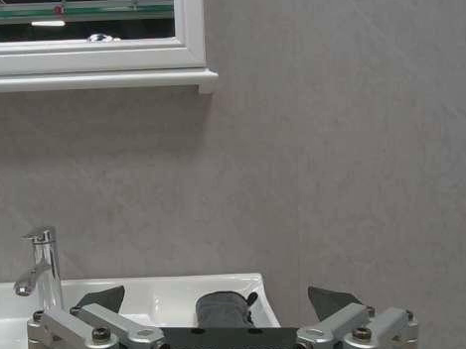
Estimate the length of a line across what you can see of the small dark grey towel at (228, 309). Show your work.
Actual size ≈ 9.1 cm
Edge pixels: (196, 309), (248, 309)
Apparent size = 248 - 196 = 52 px
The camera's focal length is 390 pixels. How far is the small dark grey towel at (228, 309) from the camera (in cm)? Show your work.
Depth = focal length * actual size / apparent size = 390 * 9.1 / 52 = 68.2 cm
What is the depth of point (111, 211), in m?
0.780
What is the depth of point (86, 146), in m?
0.765
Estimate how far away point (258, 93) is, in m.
0.764
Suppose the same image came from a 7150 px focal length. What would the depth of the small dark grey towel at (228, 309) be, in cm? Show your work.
Depth = focal length * actual size / apparent size = 7150 * 9.1 / 52 = 1251.2 cm
